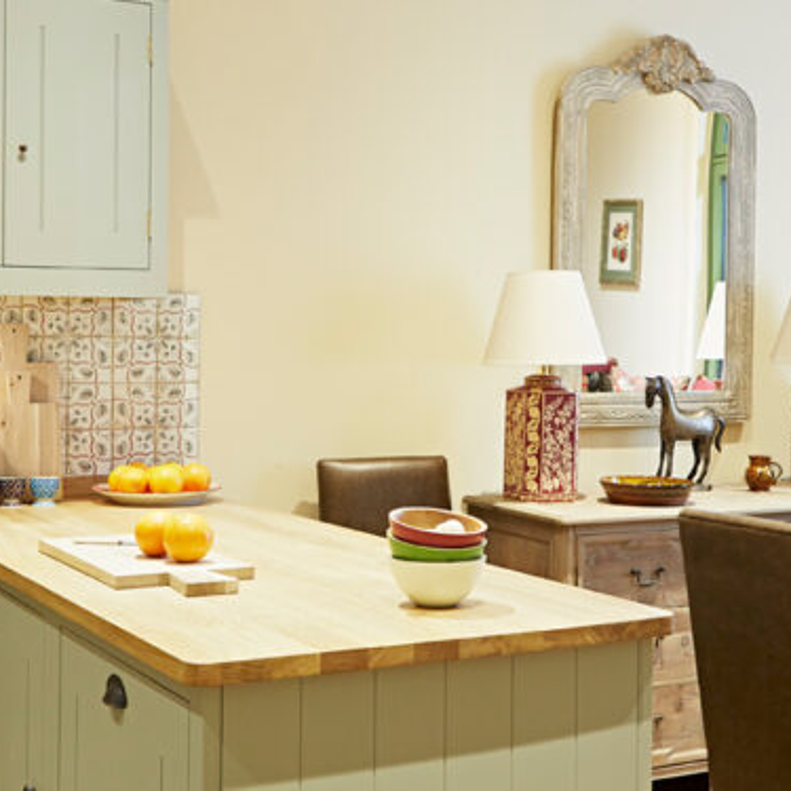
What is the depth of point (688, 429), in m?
4.383
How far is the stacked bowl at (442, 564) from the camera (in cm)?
219.7
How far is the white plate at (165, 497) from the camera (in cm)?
362.9
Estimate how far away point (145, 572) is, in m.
2.490
